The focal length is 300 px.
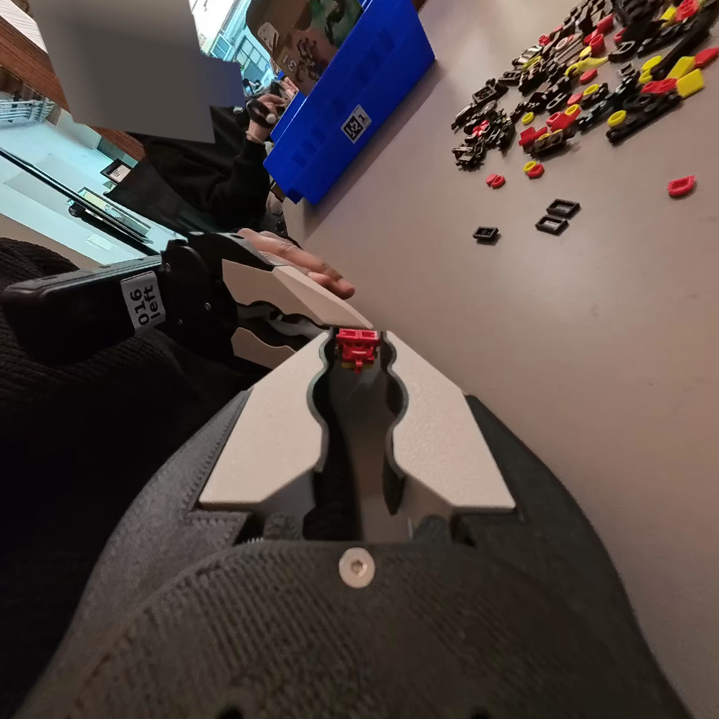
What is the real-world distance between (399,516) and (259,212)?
1082 millimetres

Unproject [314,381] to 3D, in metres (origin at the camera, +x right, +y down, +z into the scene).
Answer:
(-0.015, 0.007, 0.098)

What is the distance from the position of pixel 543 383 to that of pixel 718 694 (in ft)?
0.329

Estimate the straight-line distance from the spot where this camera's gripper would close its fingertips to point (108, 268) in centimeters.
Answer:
17.1

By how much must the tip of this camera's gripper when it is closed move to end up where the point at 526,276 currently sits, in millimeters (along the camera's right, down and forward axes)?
(97, -34, 22)

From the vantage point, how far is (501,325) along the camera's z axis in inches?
6.81

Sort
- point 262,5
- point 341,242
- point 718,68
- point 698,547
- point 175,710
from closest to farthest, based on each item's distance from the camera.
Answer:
point 175,710, point 698,547, point 718,68, point 341,242, point 262,5

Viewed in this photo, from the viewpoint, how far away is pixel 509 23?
318mm

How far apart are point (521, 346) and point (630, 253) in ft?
0.202

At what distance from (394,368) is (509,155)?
22.6 centimetres

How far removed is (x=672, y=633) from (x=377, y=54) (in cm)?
58.3

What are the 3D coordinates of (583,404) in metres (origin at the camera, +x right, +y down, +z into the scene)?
(0.095, 0.019, 0.129)

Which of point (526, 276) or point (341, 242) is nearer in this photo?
point (526, 276)

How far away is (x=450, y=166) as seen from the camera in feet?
0.920

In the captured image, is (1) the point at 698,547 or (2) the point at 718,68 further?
(2) the point at 718,68

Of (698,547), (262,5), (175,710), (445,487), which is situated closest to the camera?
(175,710)

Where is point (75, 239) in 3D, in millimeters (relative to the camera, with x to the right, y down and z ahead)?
(-3108, -1311, 3305)

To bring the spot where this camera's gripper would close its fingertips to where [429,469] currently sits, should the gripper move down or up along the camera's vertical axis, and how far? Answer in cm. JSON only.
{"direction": "down", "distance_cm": 4.0}

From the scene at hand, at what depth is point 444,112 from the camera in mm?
336

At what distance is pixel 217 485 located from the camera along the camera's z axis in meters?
0.067

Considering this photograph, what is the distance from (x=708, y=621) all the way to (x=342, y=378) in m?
0.216

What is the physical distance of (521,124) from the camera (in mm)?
234

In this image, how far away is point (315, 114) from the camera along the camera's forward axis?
1.426ft

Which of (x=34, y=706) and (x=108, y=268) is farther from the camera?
(x=108, y=268)

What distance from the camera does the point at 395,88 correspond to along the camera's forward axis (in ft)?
1.427

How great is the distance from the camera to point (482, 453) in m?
0.074

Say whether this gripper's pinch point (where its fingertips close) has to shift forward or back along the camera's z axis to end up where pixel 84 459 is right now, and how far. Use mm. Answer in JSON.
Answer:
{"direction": "forward", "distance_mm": 21}
